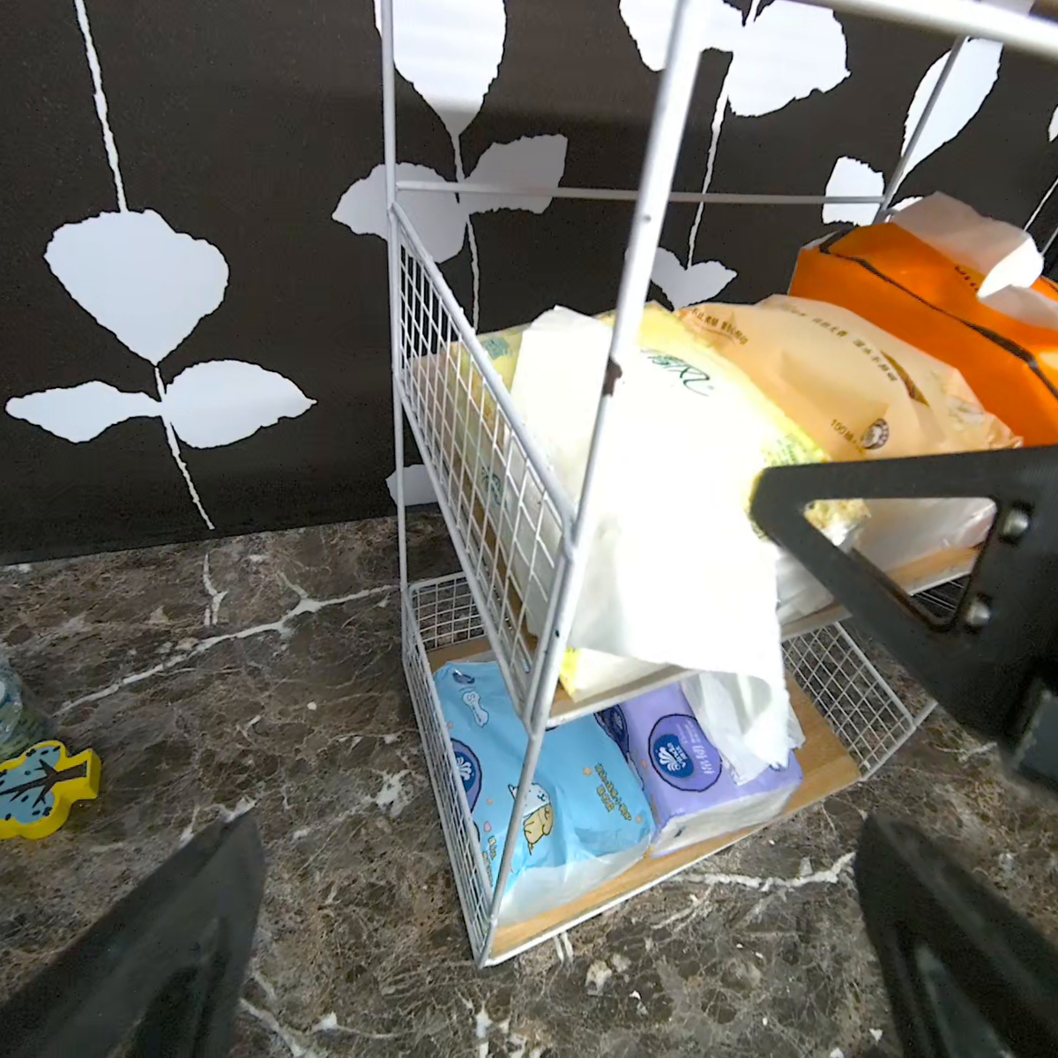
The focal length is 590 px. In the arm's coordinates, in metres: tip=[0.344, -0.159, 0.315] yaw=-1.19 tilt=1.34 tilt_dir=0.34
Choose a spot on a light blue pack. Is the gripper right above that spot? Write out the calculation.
Light blue pack: at (587, 828)
Going straight down, the gripper lands: below the image
Gap right in the image ≈ 0.049 m
Gap up in the image ≈ 0.107 m
Image right, in the arm's axes = (cos(yaw), sin(yaw)) = (cos(-1.19), sin(-1.19)) = (0.372, -0.928)
Image up, in the arm's axes = (-sin(yaw), cos(yaw)) = (0.928, 0.372)
Move = gap right × image right + gap up × image up = 0.049 × (0.372, -0.928) + 0.107 × (0.928, 0.372) = (0.118, -0.006) m
Target = tip + move = (0.344, -0.159) + (0.118, -0.006) = (0.462, -0.165) m
Distance to move = √(0.118² + (-0.006)²) = 0.118 m
Lined up (within 0.02 m)? 0.118 ≥ 0.02, so no
